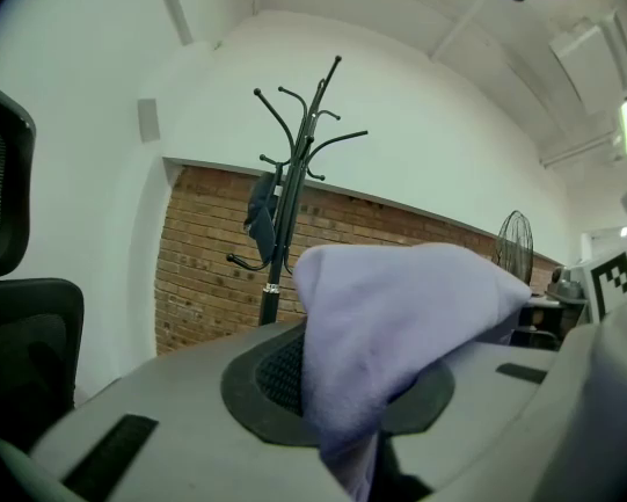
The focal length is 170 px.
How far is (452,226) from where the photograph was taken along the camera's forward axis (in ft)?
3.260

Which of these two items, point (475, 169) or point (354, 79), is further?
point (475, 169)

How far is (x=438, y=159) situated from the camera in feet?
2.714

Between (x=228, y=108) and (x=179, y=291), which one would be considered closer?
(x=228, y=108)

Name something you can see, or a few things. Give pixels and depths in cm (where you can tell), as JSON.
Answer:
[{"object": "coat rack", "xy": [291, 193], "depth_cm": 48.2}, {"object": "cloth", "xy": [389, 327]}]

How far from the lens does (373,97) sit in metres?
0.786

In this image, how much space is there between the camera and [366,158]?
787 mm

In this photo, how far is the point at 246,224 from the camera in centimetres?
50.5

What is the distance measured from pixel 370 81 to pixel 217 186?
1.148 metres

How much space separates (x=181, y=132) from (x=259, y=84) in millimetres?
510

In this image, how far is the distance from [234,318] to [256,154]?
836 millimetres

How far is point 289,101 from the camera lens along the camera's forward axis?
0.744 metres

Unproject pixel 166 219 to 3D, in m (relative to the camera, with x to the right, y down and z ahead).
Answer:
(-0.852, -0.160, 0.845)

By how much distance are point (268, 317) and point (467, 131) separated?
1.727 m

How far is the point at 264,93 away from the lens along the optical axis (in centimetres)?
73.0

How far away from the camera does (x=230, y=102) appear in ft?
2.341

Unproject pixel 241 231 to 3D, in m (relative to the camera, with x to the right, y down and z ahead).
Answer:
(-0.377, -0.099, 0.884)
